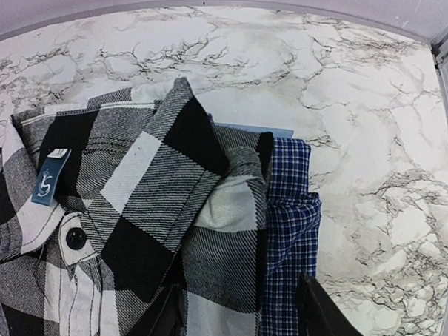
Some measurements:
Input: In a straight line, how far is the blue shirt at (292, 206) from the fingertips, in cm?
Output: 7.0 centimeters, roughly.
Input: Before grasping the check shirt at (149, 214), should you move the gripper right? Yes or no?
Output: no
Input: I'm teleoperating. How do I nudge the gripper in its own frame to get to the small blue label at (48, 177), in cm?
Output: Go 10.4 centimeters left, 3.0 centimeters up and 4.4 centimeters forward.
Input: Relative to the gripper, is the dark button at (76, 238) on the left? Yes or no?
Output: yes
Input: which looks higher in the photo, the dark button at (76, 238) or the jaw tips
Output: In the photo, the dark button at (76, 238) appears higher than the jaw tips.
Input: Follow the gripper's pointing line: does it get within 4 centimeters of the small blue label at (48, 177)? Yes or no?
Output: no
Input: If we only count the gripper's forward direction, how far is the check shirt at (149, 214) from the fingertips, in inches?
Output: 1.0 inches forward.
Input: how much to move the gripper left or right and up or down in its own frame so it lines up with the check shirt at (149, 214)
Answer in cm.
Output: The in-plane displacement from the gripper axis to the check shirt at (149, 214) amounts to 3.7 centimeters left and 2.2 centimeters up.
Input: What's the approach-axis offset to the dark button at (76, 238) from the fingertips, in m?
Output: 0.028 meters from the fingertips.
